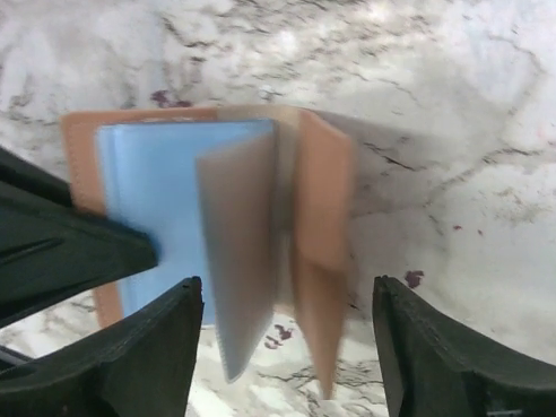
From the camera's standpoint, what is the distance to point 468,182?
16.9 centimetres

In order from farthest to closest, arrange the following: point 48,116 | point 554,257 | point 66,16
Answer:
point 48,116, point 66,16, point 554,257

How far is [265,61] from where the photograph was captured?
19.8 centimetres

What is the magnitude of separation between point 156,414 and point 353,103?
13.6 cm

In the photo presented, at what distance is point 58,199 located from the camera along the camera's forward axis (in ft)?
0.613

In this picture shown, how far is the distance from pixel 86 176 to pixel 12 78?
14.5 cm

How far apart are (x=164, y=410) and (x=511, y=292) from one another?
0.139 metres

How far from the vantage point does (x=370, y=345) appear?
0.210 meters

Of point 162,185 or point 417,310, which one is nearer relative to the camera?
point 417,310

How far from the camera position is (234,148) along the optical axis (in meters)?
0.172

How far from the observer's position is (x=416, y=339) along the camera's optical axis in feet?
0.323

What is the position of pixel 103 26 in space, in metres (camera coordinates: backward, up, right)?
(-0.236, 0.093, -0.089)

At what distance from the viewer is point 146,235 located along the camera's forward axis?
0.189 meters

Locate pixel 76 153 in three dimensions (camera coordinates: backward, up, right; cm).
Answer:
(-17.8, 2.1, -7.8)

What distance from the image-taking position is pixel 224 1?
0.200 metres

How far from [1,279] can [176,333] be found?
3.76 inches

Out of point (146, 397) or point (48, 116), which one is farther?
point (48, 116)

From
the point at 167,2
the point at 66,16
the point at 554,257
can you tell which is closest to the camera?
the point at 554,257

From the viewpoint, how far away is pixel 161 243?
190 millimetres

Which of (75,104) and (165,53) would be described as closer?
(165,53)

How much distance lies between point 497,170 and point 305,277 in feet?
0.288

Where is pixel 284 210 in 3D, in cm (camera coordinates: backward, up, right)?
(-21.3, -0.1, 0.3)

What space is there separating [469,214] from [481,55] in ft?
0.195
